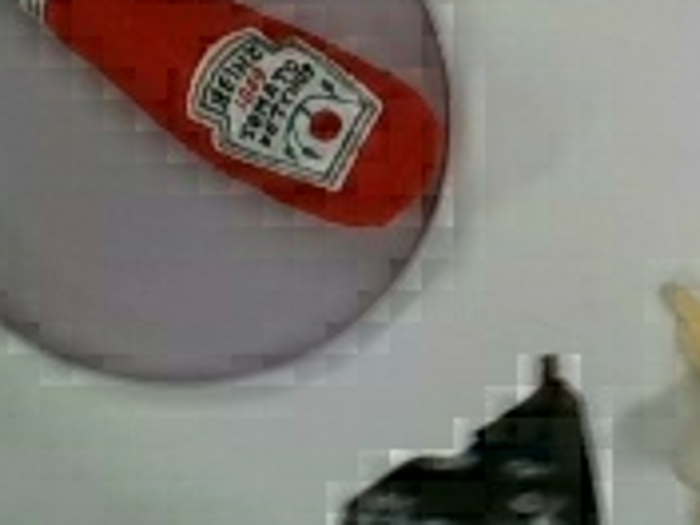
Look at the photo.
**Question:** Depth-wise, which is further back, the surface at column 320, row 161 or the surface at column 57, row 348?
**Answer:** The surface at column 57, row 348

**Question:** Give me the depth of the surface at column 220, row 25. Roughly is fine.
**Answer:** 49 centimeters

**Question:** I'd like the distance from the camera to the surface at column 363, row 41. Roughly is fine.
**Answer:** 52 centimeters

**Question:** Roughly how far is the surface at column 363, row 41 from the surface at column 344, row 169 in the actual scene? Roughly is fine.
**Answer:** 8 centimeters

